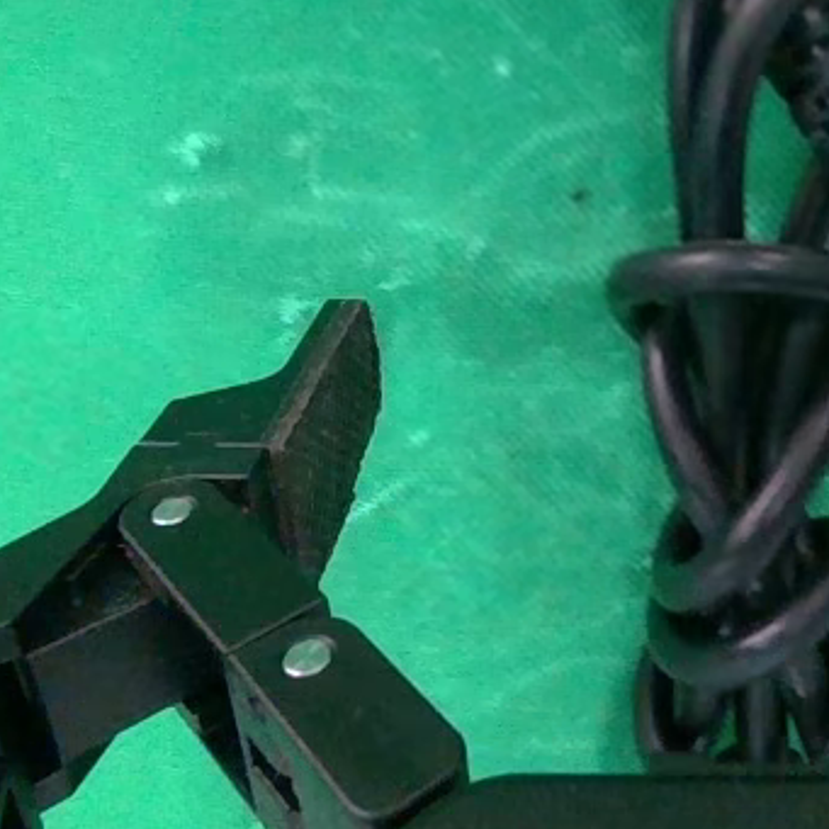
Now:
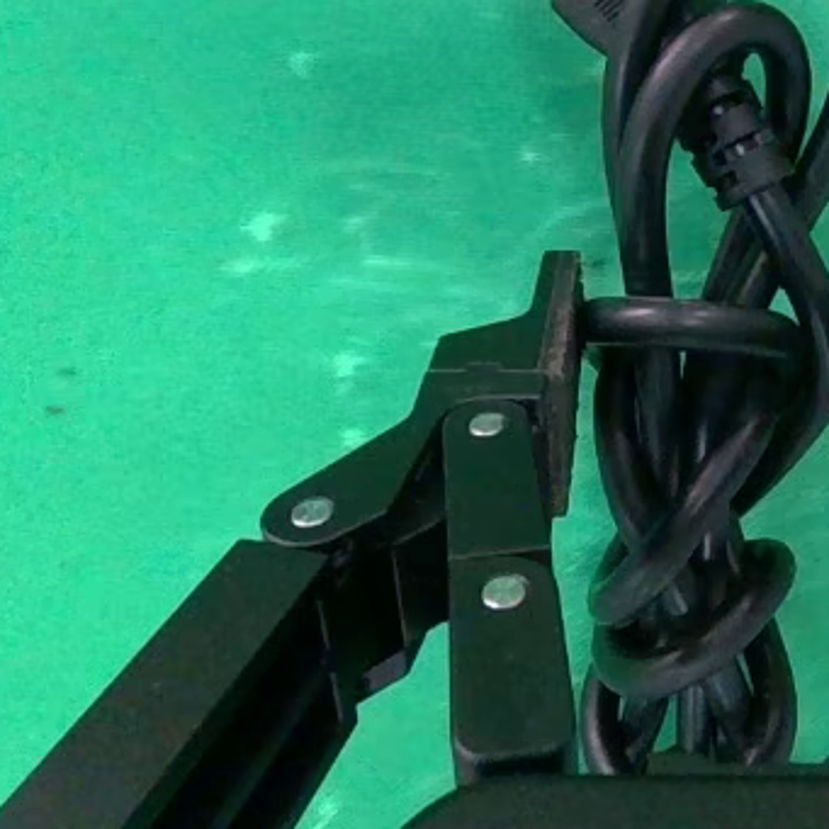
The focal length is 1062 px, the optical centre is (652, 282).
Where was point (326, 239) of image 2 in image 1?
[266, 164]
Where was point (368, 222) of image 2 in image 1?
[313, 145]
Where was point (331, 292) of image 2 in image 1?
[274, 226]
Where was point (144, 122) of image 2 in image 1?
[51, 23]
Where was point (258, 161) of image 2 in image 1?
[186, 71]
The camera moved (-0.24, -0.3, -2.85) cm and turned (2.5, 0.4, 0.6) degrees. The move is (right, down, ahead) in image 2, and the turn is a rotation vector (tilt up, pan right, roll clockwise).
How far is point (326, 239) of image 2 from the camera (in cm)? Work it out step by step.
In image 1: (266, 164)
Lens distortion: small
Without the rotation = (266, 164) rotated by (-2.5, -0.4, -0.6) degrees = (258, 215)
Shift in x = 258 - 326 = -68 px
Pixels from centre = 258 - 652 = -394 px
Depth = (focal length * move right - pixels from centre * move ahead) / shift = (1062 * (-0.24) - (-394) * (-2.85)) / (-68) = (-254.88 - 1122.9) / (-68) = -1377.78 / (-68) = 20.3 cm
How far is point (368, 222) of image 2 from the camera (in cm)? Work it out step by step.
In image 1: (313, 145)
Lens distortion: small
Without the rotation = (313, 145) rotated by (-2.5, -0.4, -0.6) degrees = (305, 195)
Shift in x = 305 - 368 = -63 px
Pixels from centre = 305 - 652 = -347 px
Depth = (focal length * move right - pixels from centre * move ahead) / shift = (1062 * (-0.24) - (-347) * (-2.85)) / (-63) = (-254.88 - 988.95) / (-63) = -1243.83 / (-63) = 19.7 cm
